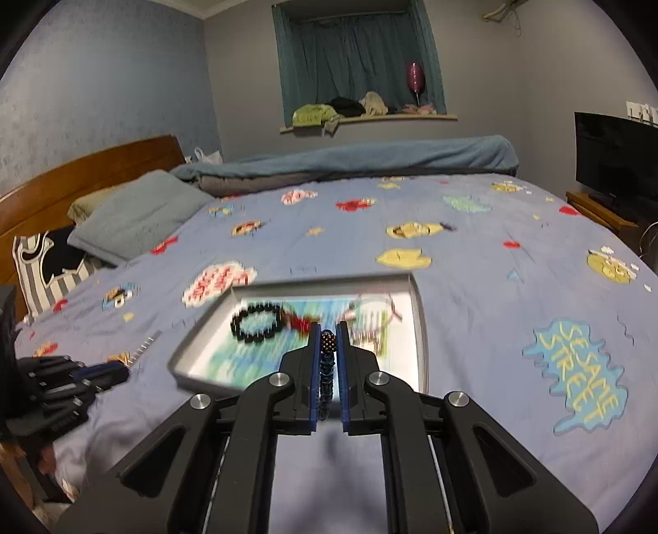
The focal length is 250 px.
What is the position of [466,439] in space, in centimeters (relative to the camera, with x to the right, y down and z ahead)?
(3.4, 4.1, 4.4)

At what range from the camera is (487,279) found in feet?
1.093

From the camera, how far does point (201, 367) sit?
11.41 inches

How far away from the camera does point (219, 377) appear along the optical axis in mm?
273

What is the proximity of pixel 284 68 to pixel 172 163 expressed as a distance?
1332 mm

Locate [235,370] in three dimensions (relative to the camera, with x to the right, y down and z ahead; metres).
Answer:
(-0.111, 0.125, 0.281)

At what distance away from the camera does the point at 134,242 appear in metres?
0.699

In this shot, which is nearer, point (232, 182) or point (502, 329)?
point (502, 329)

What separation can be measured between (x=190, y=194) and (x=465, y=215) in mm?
1204

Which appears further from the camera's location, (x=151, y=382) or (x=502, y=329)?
(x=151, y=382)

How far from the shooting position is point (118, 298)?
0.477 metres

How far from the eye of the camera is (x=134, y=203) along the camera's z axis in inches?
33.41

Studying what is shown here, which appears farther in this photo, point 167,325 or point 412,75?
point 412,75

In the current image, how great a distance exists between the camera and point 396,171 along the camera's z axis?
1.055m

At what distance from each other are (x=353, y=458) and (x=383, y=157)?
3.759 ft

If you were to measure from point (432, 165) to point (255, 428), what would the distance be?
46.14 inches

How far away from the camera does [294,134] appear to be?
209.3cm
